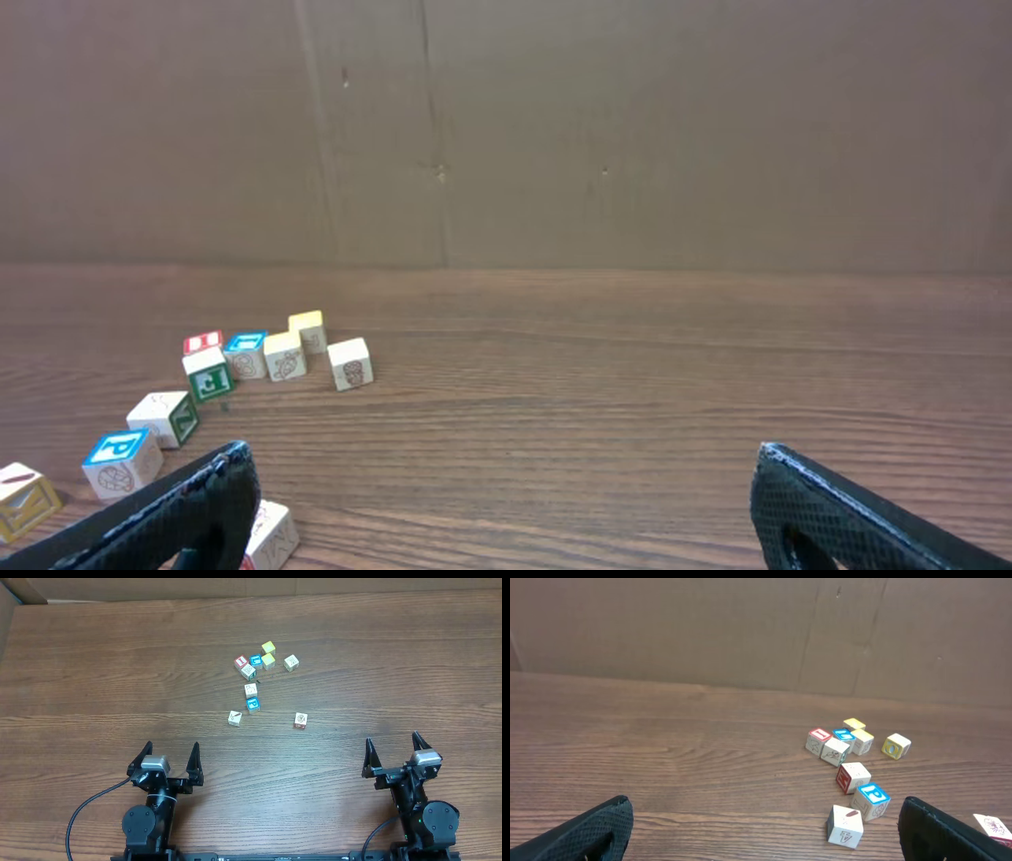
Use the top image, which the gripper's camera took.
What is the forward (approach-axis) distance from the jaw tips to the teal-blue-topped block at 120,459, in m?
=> 0.177
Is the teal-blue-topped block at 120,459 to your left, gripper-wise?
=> yes
